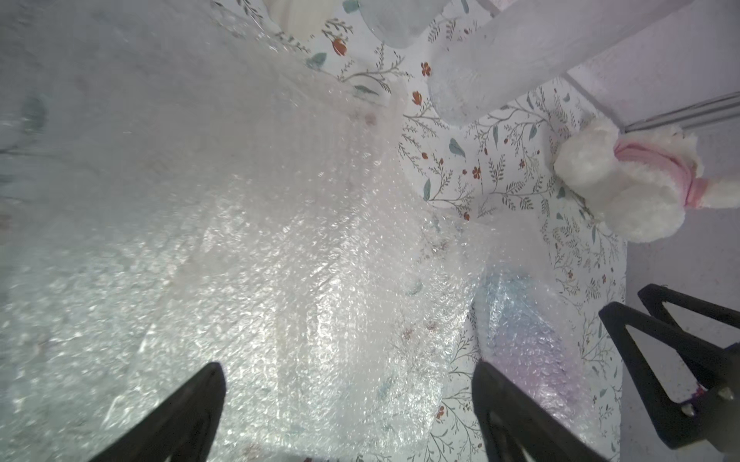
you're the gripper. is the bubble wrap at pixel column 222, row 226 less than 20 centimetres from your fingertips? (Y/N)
Y
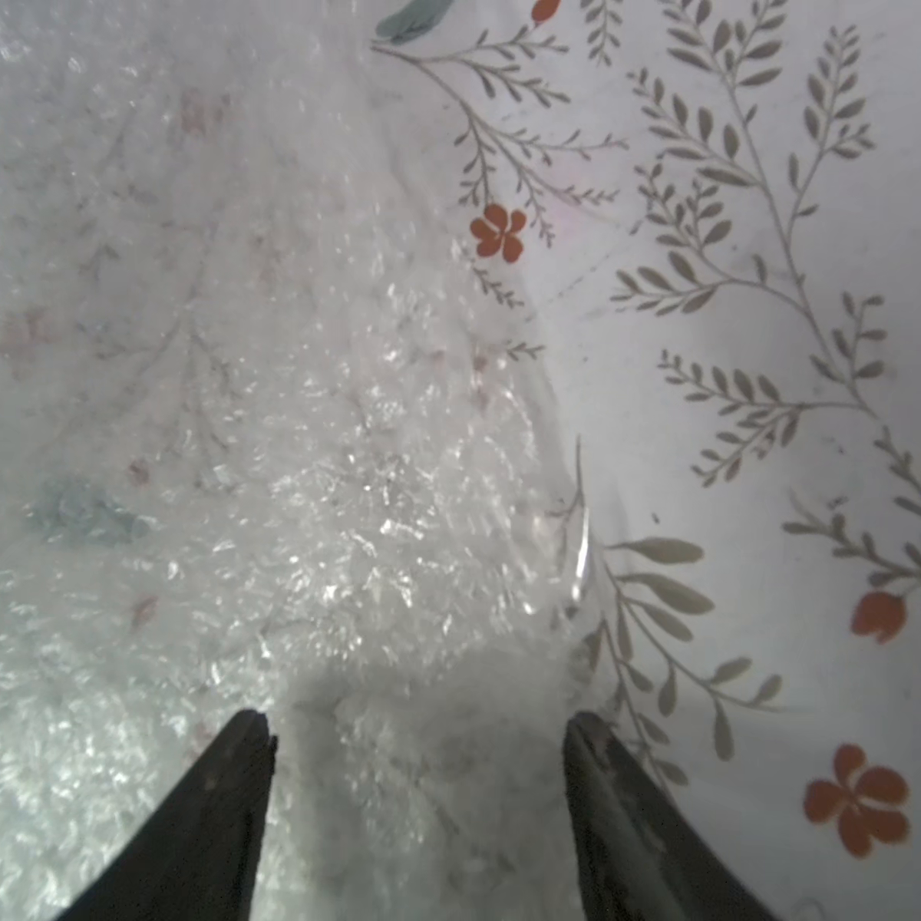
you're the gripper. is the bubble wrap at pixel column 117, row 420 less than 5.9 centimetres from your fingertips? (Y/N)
N
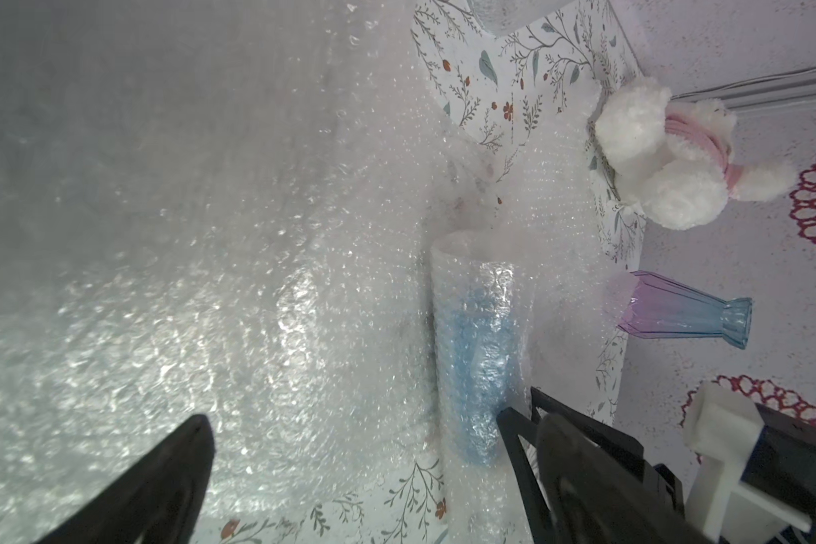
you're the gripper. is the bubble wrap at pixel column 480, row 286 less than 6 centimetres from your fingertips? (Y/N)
N
